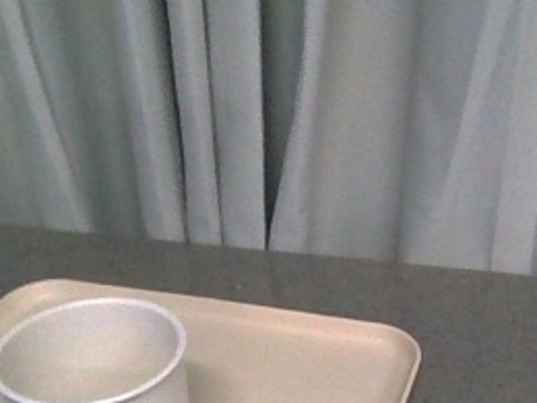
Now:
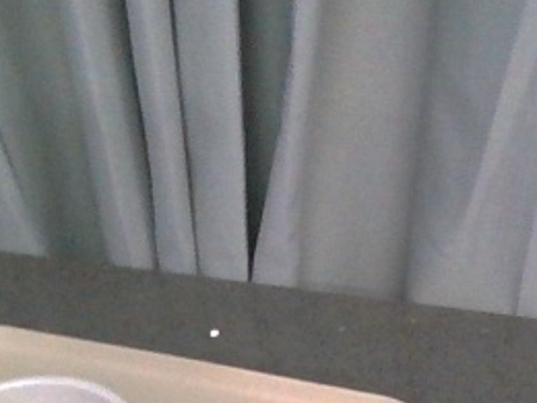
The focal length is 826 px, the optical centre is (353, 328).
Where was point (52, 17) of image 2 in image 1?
[106, 28]
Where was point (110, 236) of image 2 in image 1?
[148, 213]
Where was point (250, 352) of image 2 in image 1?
[269, 299]
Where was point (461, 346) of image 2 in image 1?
[445, 294]
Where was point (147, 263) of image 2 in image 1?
[179, 236]
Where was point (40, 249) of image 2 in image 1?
[87, 226]
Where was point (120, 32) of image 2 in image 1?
[163, 38]
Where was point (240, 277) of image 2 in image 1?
[258, 246]
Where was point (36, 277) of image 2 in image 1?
[84, 249]
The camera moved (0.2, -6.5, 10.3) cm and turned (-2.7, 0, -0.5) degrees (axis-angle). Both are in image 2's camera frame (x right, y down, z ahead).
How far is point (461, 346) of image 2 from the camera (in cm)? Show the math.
Match in image 1: (445, 294)
Lens distortion: small
Corrected for the turn = (445, 294) rotated by (2.7, 0, 0.5) degrees = (446, 256)
Parallax in y = 256 − 346 = -90 px
Pixels from centre = 256 − 328 = -72 px
Depth = (focal length × move down − pixels from centre × move ahead) / parallax = (826 × (-6.5) − (-72) × 10.3) / (-90) = (-5369 − (-741.6)) / (-90) = -4627.4 / (-90) = 51.4 cm
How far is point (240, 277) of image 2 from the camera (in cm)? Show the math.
Match in image 1: (258, 246)
Lens distortion: small
Corrected for the turn = (258, 246) rotated by (2.7, 0, 0.5) degrees = (258, 206)
Parallax in y = 206 − 277 = -71 px
Pixels from centre = 206 − 328 = -122 px
Depth = (focal length × move down − pixels from centre × move ahead) / parallax = (826 × (-6.5) − (-122) × 10.3) / (-71) = (-5369 − (-1256.6)) / (-71) = -4112.4 / (-71) = 57.9 cm
